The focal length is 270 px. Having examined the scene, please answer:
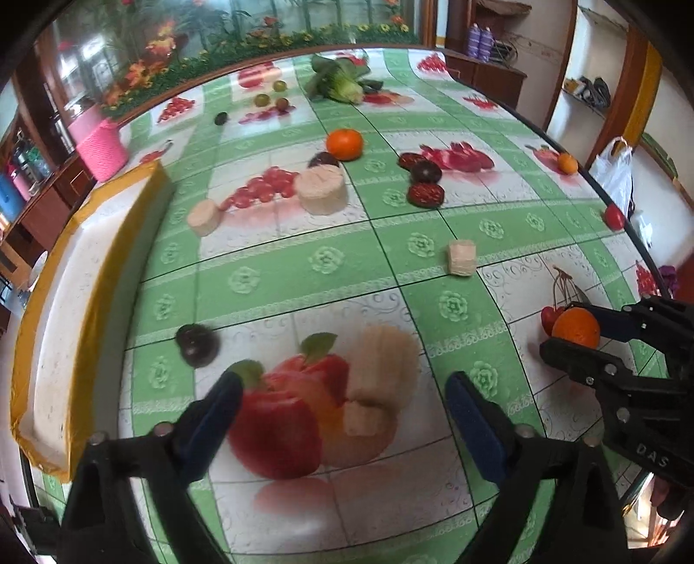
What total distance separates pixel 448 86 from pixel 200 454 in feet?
2.08

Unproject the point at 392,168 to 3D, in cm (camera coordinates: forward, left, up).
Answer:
(22.3, -4.6, 12.0)

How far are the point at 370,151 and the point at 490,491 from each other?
294 millimetres

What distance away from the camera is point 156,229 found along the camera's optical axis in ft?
0.65

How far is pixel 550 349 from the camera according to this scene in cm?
11.3

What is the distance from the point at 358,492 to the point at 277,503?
0.140 ft

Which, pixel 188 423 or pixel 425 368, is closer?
pixel 188 423

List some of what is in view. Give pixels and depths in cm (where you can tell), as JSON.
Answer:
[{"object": "red date", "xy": [425, 193], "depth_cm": 18.5}, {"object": "green vegetable", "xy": [342, 85], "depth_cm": 29.3}, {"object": "orange", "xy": [575, 327]}, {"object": "pink container", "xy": [101, 149]}, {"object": "dark plum", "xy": [198, 344], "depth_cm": 13.1}, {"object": "small block", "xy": [462, 257], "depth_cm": 14.7}]

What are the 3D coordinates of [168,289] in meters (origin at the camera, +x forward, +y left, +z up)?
(0.172, 0.132, 0.007)

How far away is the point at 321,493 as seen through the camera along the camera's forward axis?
108mm

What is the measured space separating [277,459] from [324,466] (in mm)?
25

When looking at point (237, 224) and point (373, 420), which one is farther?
point (237, 224)

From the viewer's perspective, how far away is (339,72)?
0.29 metres

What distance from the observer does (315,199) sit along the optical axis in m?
0.18

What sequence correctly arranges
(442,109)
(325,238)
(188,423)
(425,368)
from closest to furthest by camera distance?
(188,423), (425,368), (325,238), (442,109)

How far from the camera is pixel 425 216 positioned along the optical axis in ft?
0.63

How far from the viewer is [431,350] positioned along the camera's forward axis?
14.1 centimetres

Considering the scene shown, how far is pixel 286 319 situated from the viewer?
0.15 metres
